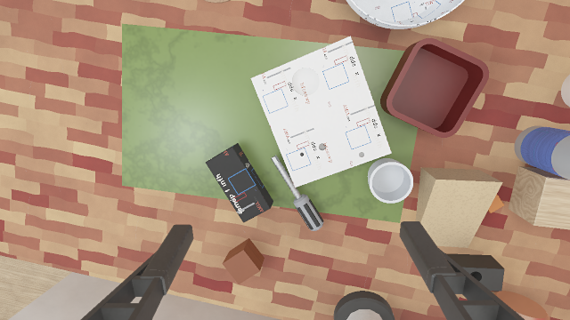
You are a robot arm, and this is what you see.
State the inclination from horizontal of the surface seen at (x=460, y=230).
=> 29°
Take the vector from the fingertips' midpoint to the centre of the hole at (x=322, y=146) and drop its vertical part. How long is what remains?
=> 1.9 cm
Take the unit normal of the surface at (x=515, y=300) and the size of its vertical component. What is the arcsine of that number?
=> 0°
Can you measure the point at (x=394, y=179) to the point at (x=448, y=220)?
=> 8.7 cm
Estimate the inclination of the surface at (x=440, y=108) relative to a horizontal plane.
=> 0°
